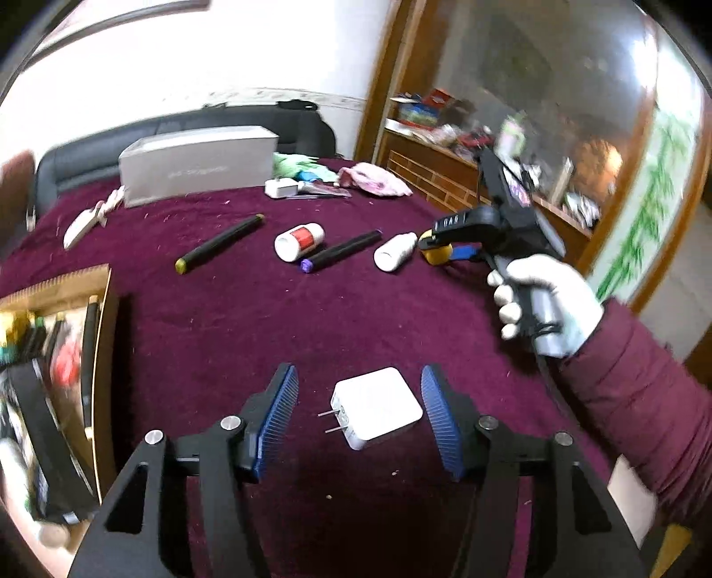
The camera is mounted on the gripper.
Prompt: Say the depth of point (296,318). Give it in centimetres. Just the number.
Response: 24.0

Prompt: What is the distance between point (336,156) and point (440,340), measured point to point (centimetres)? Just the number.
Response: 156.6

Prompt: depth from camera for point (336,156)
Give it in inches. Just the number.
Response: 59.2

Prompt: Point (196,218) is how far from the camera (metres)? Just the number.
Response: 0.335

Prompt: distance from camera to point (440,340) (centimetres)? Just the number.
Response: 25.7

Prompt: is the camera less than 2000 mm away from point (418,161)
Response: yes

